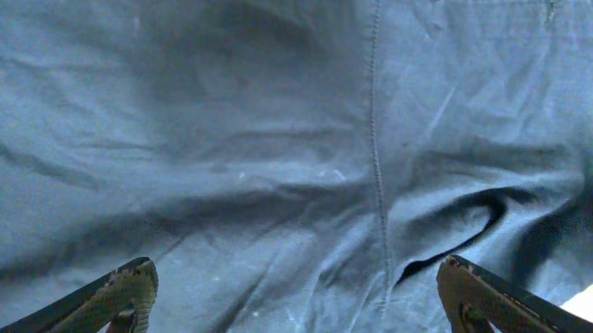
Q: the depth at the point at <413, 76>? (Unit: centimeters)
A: 24.6 centimeters
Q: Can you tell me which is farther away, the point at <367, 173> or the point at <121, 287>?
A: The point at <367, 173>
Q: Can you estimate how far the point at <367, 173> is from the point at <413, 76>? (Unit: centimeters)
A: 8.8 centimeters
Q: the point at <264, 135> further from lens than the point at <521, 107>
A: No
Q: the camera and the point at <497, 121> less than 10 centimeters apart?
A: No
